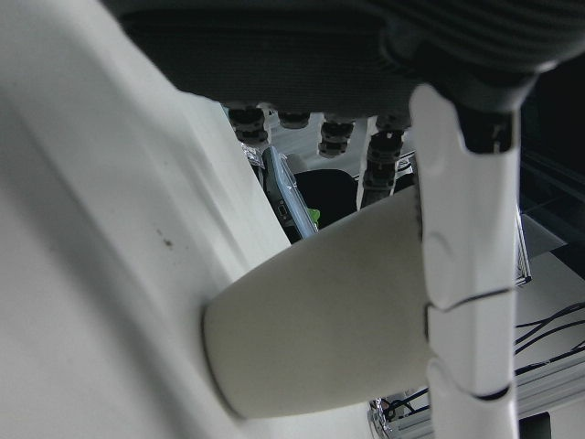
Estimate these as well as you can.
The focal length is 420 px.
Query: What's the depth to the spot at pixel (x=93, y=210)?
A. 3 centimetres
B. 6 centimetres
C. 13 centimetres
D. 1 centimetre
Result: C.
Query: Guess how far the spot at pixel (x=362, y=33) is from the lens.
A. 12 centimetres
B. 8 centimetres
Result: B.
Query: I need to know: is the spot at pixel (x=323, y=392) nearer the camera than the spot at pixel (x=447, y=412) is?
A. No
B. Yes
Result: A.
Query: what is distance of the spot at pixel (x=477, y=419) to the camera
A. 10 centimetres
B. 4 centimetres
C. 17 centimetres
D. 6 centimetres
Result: A.
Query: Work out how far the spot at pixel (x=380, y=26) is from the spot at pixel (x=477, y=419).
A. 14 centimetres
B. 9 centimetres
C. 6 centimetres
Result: B.
